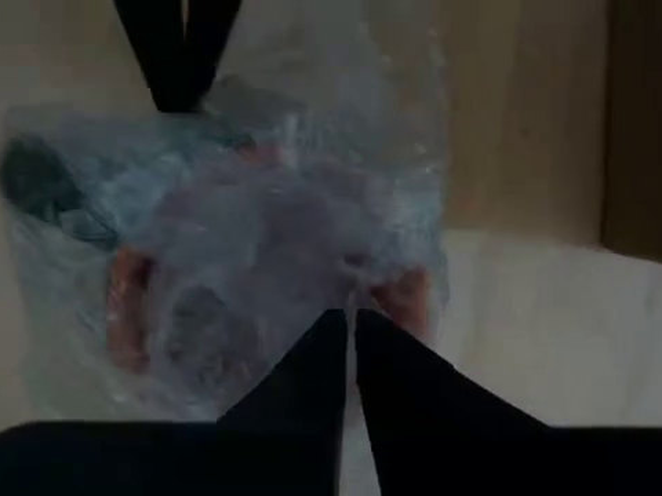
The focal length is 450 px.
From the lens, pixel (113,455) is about 3.3 centimeters away.
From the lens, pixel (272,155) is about 13.0 centimeters away.
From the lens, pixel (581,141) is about 27.3 centimeters away.
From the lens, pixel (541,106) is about 26.3 centimeters away.
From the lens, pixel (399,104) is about 23.3 centimeters away.
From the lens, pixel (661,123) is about 23.2 centimeters away.
